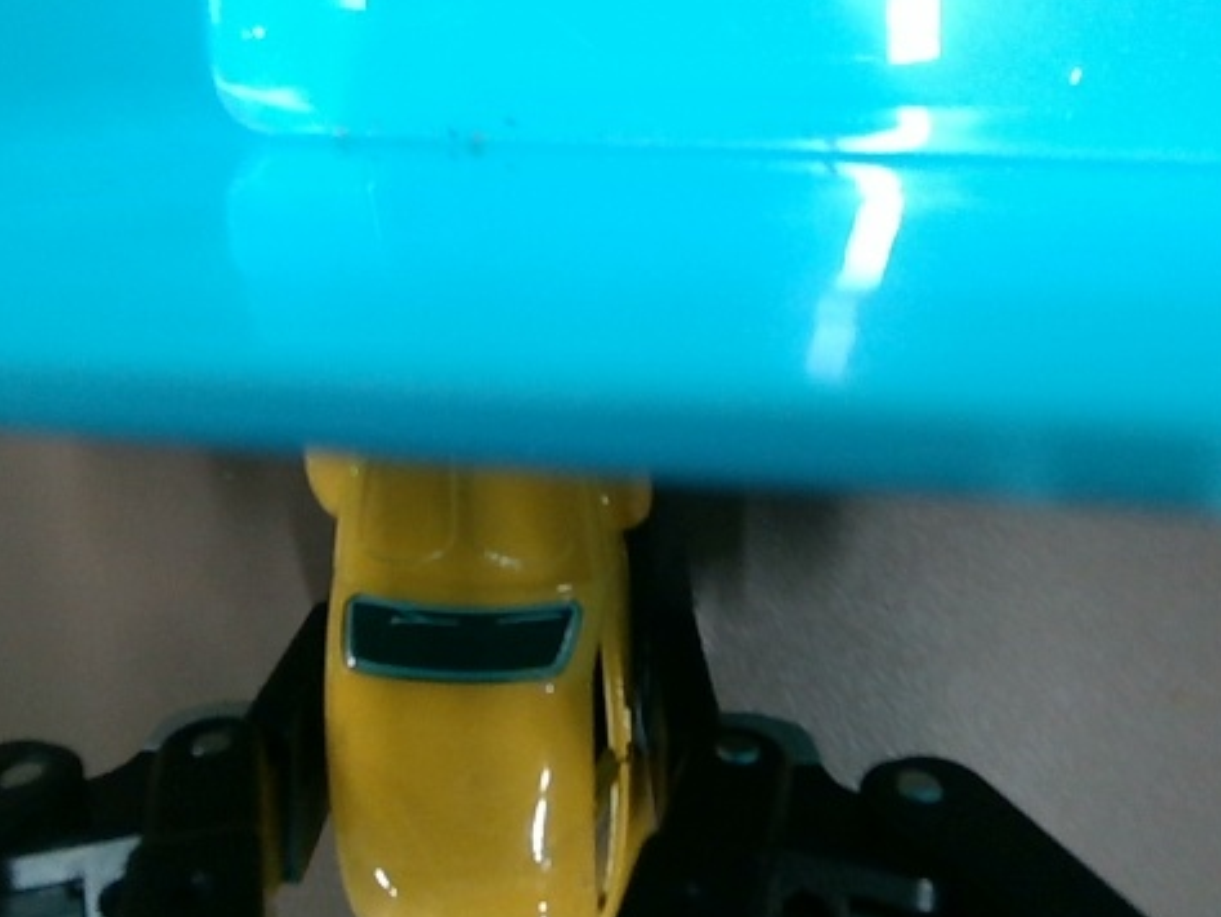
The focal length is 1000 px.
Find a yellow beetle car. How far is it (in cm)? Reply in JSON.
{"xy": [490, 802], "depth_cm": 11.9}
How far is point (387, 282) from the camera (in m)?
0.15
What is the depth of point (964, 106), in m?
0.14
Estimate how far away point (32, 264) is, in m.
0.13
